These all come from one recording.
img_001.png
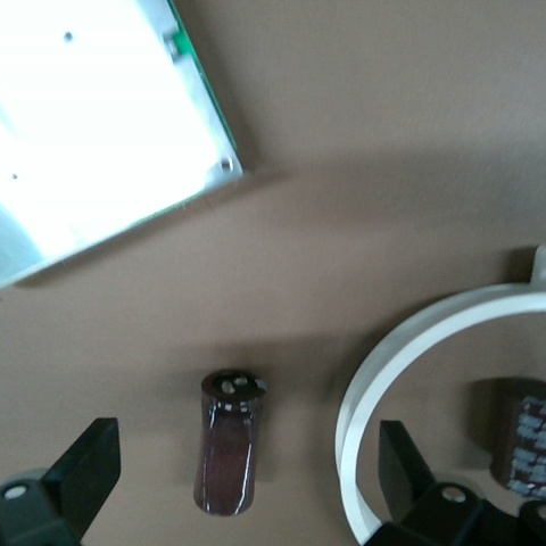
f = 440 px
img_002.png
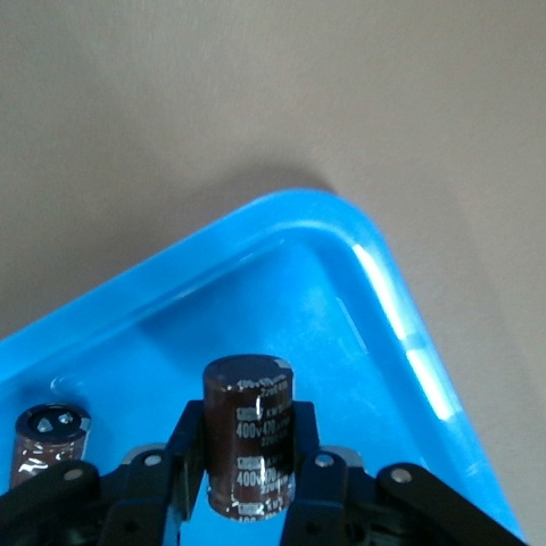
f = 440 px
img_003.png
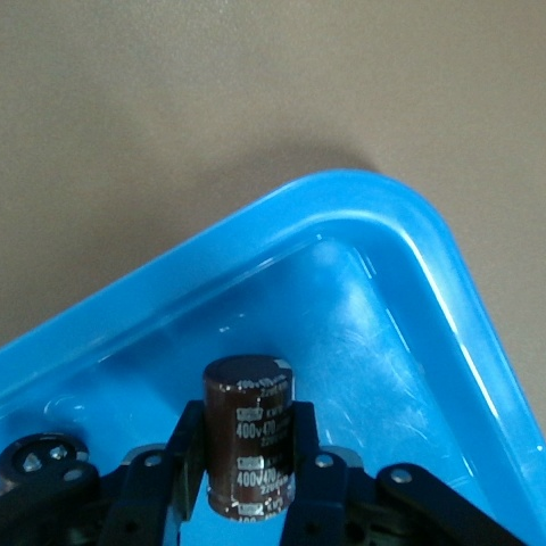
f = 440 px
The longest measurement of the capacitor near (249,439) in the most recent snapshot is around 5 centimetres.
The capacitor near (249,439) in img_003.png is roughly 3 centimetres across.
